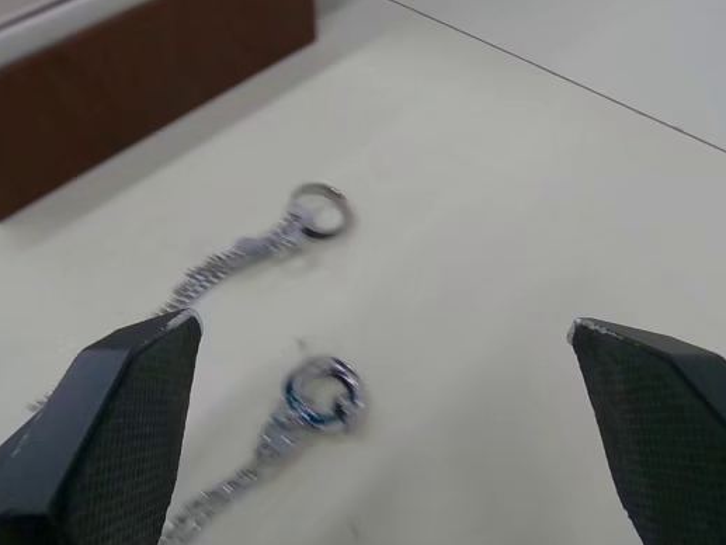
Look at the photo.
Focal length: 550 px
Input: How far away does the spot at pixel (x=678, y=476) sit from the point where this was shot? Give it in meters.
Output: Somewhere near 0.073 meters.
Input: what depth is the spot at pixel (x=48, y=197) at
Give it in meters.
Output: 0.201 meters.
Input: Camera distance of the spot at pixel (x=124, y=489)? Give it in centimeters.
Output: I'd say 6.6 centimeters.
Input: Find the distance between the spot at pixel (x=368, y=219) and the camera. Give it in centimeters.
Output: Estimated at 19.3 centimeters.
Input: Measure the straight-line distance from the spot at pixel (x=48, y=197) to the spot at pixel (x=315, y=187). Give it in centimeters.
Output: My estimate is 10.1 centimeters.
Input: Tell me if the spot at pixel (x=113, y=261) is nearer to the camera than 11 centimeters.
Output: nope
